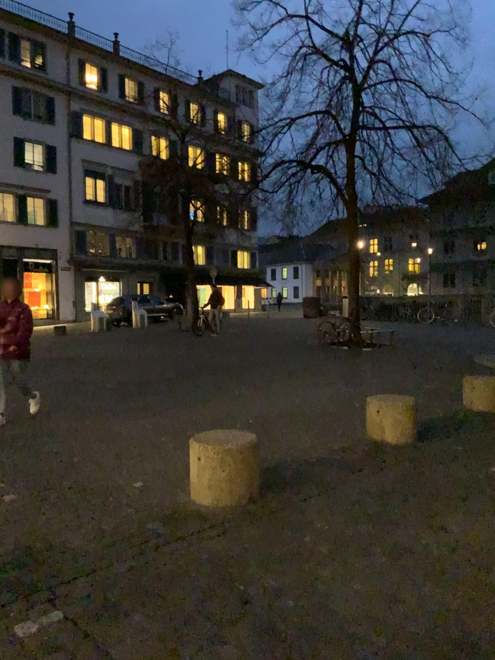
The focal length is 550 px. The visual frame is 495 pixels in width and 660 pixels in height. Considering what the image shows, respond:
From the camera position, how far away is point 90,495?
149 inches

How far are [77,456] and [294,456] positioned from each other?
6.09ft

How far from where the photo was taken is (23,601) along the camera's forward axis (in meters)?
2.47

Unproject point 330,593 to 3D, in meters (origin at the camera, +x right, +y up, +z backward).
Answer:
(0.39, -1.27, -2.57)

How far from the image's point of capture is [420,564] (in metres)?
2.86

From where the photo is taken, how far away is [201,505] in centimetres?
362

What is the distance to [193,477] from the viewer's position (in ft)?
12.2

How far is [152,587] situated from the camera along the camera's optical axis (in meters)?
2.59

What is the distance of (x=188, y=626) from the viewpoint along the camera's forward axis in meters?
2.29

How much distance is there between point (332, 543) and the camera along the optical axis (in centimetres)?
309

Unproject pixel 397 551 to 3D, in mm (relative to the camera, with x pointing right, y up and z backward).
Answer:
(825, -1255, -3000)

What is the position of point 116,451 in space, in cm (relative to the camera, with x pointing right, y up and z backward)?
(-115, -113, -482)

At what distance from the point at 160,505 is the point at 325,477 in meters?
1.32

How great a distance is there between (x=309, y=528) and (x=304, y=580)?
61 cm

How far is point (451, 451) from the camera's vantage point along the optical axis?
4914mm
